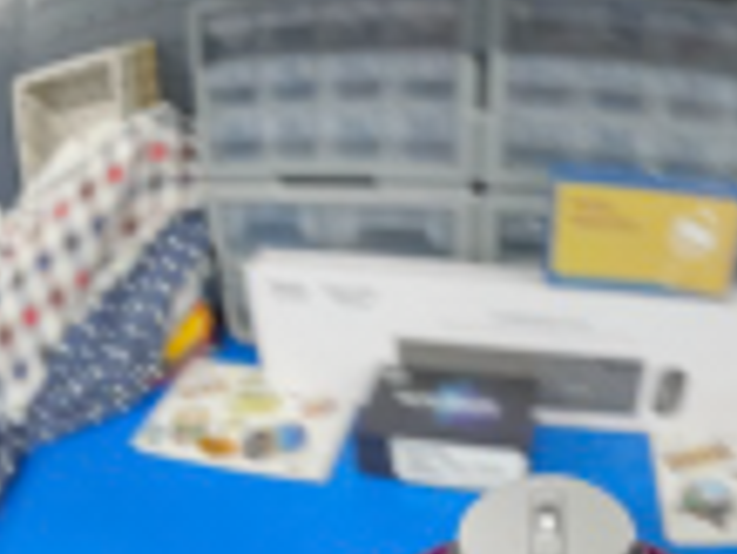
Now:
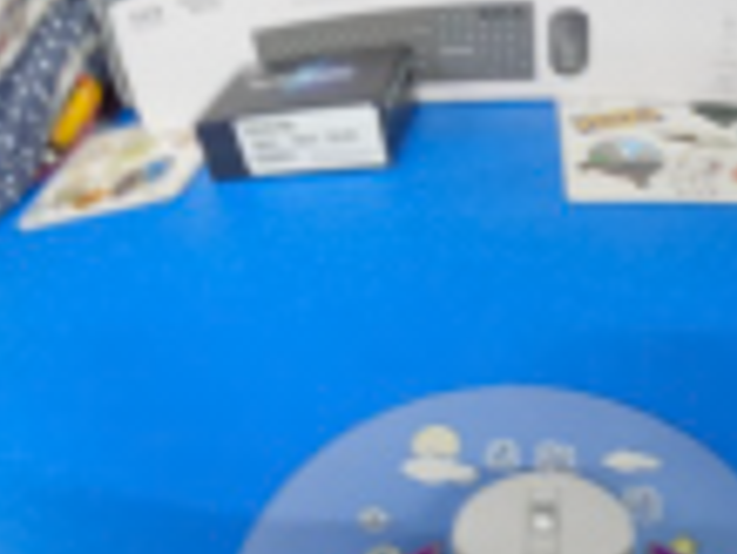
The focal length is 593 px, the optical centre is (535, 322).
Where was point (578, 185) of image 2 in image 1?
[675, 529]
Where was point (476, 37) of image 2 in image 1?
[594, 379]
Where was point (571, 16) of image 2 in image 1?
[674, 373]
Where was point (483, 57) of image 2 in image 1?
[596, 394]
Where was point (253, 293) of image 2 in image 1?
out of view
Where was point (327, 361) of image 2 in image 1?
out of view
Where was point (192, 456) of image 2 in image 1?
out of view
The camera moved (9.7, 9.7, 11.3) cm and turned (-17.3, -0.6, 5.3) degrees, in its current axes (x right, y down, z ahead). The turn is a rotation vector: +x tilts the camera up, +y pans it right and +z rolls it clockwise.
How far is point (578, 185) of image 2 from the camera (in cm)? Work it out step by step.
Match in image 1: (675, 529)
Lens distortion: too large to triangulate
Depth ≈ 35.5 cm
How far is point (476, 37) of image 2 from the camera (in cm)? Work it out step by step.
Match in image 1: (594, 379)
Lens distortion: too large to triangulate
Depth ≈ 39.2 cm
